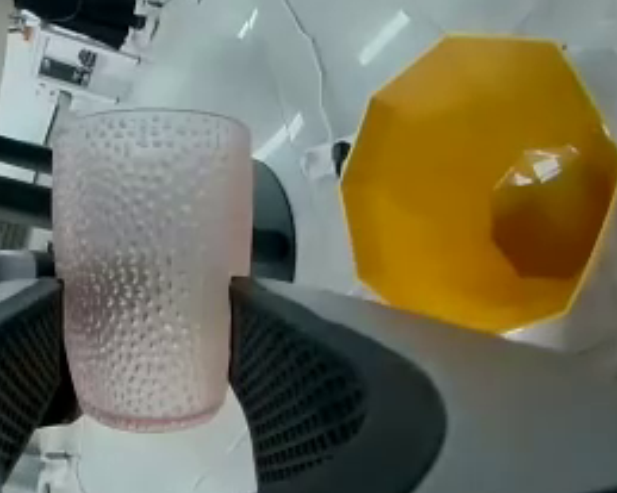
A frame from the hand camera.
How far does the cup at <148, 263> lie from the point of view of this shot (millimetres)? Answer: about 95 millimeters
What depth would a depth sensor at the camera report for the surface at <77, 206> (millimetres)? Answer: about 87 millimeters
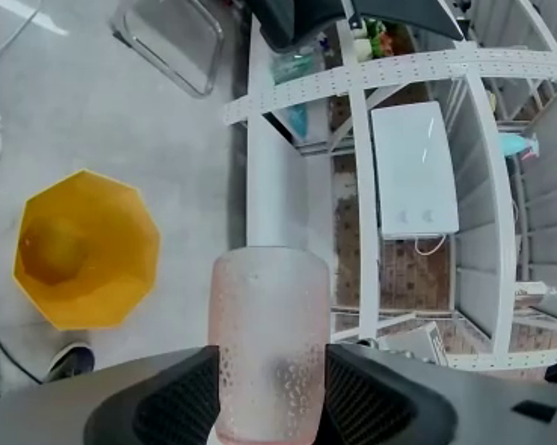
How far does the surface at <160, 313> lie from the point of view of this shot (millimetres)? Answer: about 671 millimeters
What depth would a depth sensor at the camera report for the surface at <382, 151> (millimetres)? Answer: about 796 millimeters
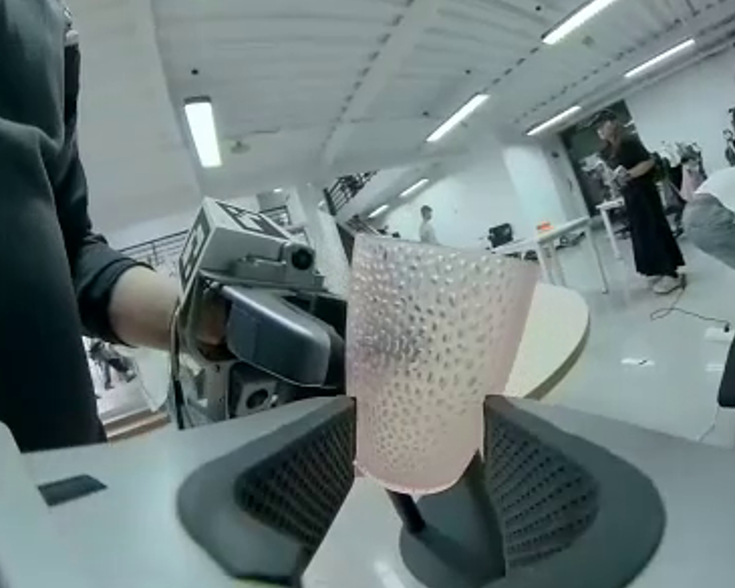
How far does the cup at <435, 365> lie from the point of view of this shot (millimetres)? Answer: about 102 millimeters
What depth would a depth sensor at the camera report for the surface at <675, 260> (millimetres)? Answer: about 1860 millimeters
